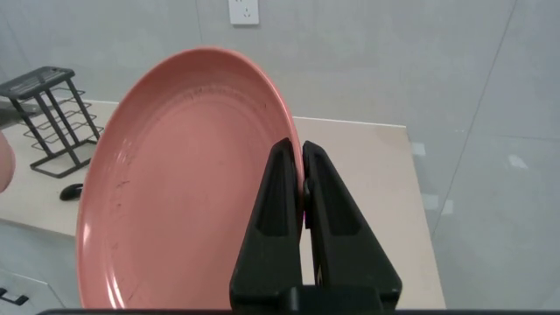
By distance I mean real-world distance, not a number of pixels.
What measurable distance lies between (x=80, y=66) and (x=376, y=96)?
108.0 centimetres

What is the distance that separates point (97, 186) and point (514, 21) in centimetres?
79.7

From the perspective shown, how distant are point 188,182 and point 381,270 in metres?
0.118

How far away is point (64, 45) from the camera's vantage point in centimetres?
104.1

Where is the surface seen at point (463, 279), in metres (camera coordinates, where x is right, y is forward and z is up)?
(0.675, 1.028, -0.435)

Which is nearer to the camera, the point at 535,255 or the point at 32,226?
the point at 32,226

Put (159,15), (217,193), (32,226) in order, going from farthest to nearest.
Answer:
(159,15)
(32,226)
(217,193)

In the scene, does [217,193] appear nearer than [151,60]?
Yes

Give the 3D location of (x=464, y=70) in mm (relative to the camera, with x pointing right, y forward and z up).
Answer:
(446, 673, 213)

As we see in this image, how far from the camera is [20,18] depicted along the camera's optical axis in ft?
3.387

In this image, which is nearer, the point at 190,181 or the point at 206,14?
the point at 190,181

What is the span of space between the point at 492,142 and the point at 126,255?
0.884m

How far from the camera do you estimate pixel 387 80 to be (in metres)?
0.746

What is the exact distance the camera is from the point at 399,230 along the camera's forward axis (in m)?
0.470

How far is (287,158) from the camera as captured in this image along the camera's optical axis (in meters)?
0.103

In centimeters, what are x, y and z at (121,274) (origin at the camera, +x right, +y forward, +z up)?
(-9.1, 16.5, -6.7)

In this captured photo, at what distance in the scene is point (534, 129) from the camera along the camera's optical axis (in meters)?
0.701

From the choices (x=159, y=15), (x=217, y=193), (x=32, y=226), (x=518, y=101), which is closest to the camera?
(x=217, y=193)

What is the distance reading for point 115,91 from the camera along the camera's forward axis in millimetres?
1100

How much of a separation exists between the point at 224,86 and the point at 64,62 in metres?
1.278

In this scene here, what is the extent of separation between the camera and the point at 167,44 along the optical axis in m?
0.899

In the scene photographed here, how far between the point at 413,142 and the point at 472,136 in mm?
145

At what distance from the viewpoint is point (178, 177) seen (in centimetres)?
16.2
